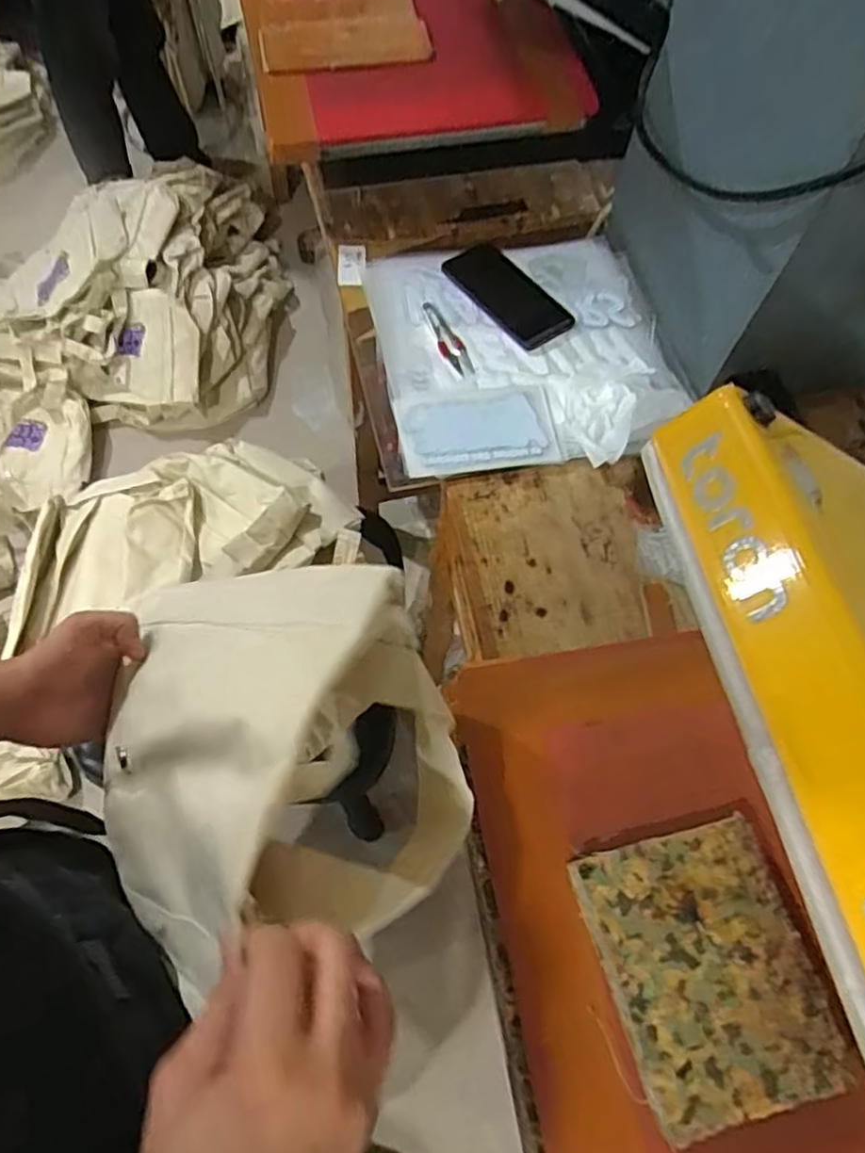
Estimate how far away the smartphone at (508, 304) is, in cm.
81.7
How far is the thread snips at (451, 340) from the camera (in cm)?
78.3
